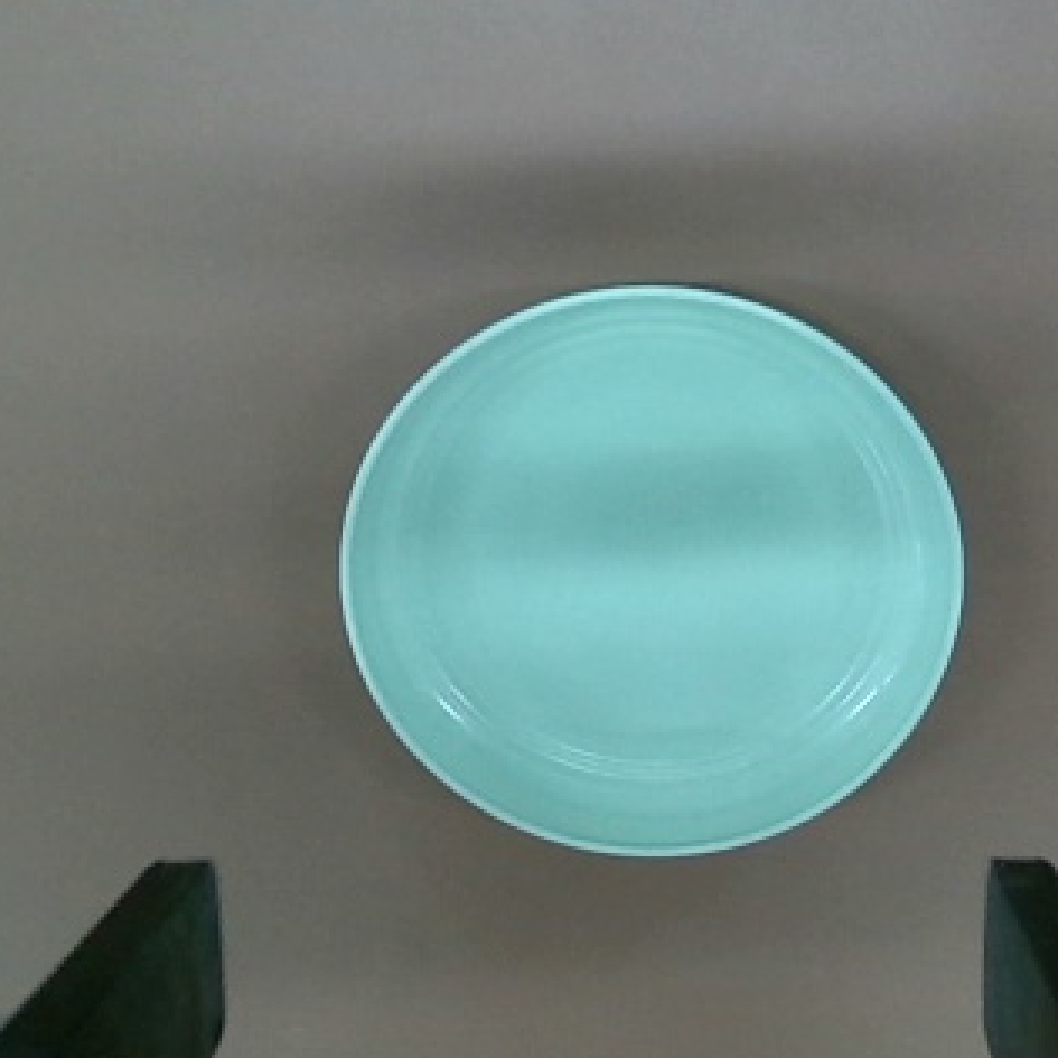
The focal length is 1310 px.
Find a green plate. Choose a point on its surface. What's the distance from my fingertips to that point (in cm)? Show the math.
Where the fingertips would meet: at (607, 889), depth ~ 16.4 cm
Green plate: at (653, 542), depth ~ 43.3 cm
Ahead = object depth - fingertip depth = 43.3 - 16.4 = 26.9 cm
Right of the fingertips ~ -0.1 cm
Down from the fingertips ~ -1.4 cm
Straight-line distance = sqrt(ahead**2 + right**2 + down**2) = sqrt(26.9**2 + (-0.1)**2 + (-1.4)**2) = 26.9 cm
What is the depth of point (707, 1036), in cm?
49.5
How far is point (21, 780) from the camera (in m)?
0.462
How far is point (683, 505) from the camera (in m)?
0.429
